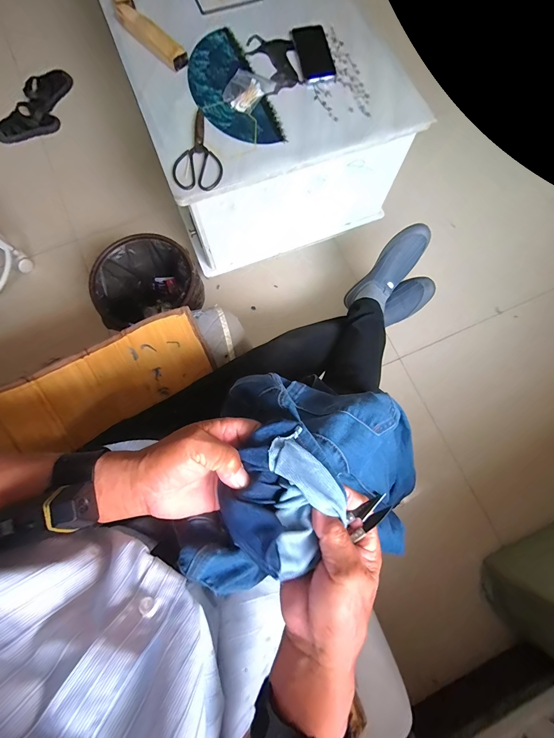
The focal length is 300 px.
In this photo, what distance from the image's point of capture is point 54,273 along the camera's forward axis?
104.5 centimetres

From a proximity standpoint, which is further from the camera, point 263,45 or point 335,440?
point 263,45

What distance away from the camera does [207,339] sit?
0.558m

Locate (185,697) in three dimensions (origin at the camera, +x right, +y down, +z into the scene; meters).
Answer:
(-0.061, 0.219, 0.202)

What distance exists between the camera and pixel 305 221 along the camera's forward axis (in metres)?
0.855

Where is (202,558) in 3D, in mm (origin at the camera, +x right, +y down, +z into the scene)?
(-69, 176, 280)

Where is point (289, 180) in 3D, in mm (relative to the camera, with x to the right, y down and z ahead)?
(28, -429, 687)

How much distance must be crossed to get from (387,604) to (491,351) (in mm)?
857

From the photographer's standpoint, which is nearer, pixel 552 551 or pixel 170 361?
pixel 170 361

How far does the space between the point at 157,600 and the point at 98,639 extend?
0.047m

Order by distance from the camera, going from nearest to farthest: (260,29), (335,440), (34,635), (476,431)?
(34,635)
(335,440)
(260,29)
(476,431)

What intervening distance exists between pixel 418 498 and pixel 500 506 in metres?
0.276

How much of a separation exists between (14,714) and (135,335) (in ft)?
1.457

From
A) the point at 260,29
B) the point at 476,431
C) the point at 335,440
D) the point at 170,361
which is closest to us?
the point at 335,440

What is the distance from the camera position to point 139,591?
25.0 cm

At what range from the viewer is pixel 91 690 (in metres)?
0.188

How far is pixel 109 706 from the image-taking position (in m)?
0.185

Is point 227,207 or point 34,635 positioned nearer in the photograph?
point 34,635

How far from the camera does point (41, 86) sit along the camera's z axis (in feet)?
3.662

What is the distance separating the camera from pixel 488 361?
1.023 m

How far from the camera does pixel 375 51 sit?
28.85 inches

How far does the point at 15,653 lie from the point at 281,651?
0.201 meters

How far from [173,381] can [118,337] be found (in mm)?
117
